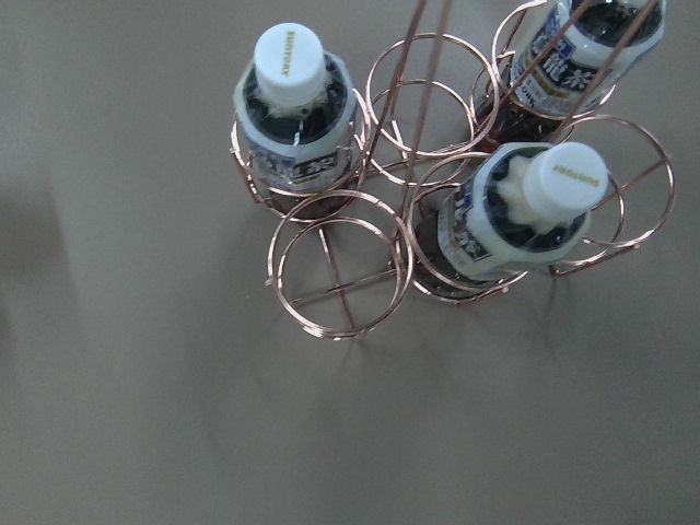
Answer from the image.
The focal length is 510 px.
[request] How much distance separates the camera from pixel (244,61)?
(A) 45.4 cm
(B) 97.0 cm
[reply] (A)
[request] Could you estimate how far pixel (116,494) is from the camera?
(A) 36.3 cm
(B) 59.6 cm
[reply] (A)
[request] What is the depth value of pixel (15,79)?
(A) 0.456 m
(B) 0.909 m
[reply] (A)
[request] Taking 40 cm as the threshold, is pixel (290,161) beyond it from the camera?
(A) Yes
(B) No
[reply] (B)
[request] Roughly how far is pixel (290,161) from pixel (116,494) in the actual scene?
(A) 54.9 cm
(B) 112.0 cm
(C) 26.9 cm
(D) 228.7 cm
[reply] (C)
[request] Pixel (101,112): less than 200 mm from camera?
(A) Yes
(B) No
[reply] (B)
